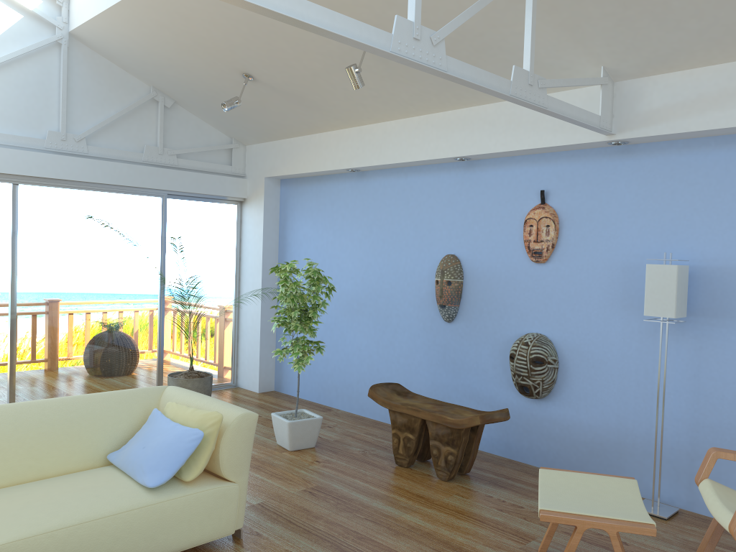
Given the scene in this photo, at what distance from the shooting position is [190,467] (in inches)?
118

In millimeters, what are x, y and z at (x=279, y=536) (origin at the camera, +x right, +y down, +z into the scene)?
(-449, 1328, 3248)

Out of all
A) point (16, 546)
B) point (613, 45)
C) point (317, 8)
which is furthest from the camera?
point (613, 45)

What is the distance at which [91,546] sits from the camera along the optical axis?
2.59m

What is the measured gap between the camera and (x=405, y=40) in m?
2.56

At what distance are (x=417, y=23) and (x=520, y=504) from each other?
9.03ft

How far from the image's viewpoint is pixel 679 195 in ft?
12.5

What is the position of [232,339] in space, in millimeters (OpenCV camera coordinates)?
(-1439, 676, 6769)

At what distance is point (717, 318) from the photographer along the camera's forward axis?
366 centimetres

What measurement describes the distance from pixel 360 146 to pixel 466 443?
2674mm

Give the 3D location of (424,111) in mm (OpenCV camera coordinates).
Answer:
(434, -1264, 4907)

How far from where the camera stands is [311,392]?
6.24 meters

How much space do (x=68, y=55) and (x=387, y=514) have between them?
15.0 feet

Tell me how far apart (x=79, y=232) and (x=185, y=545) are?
353 centimetres

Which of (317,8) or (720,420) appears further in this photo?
(720,420)

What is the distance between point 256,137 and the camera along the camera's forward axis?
6.39 meters

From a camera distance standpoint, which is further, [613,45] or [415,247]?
[415,247]

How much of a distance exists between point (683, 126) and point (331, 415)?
3643mm

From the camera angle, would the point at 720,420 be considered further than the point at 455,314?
No

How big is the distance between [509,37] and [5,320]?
4411 mm

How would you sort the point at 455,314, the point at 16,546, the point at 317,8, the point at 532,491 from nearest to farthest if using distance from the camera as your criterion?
1. the point at 317,8
2. the point at 16,546
3. the point at 532,491
4. the point at 455,314

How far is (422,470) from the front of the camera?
4327 millimetres

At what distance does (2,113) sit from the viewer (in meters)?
5.12
